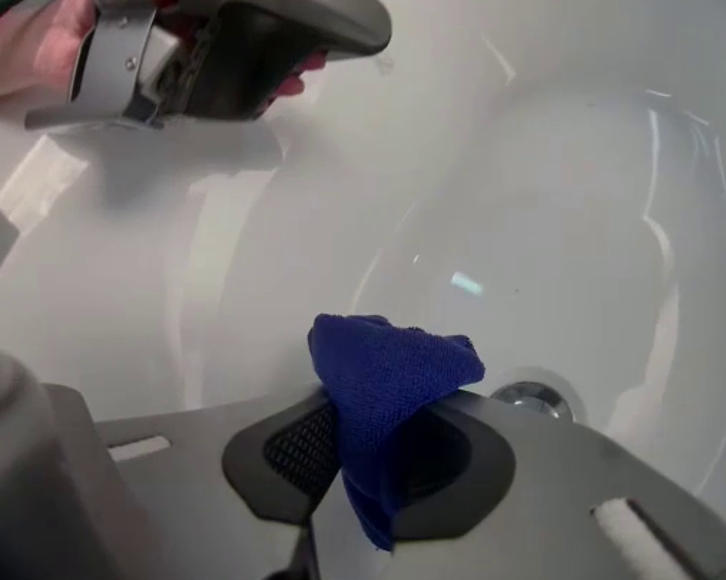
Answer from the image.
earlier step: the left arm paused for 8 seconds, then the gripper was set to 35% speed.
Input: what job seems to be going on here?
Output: wiping down a white basin or tub
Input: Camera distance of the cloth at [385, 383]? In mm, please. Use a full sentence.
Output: The z-distance from the camera to the cloth at [385, 383] is 80mm.
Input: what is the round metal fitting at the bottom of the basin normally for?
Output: it lets water drain out of the basin.
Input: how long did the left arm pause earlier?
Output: the left arm paused for 8 seconds.
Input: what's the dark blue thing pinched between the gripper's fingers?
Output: a cloth
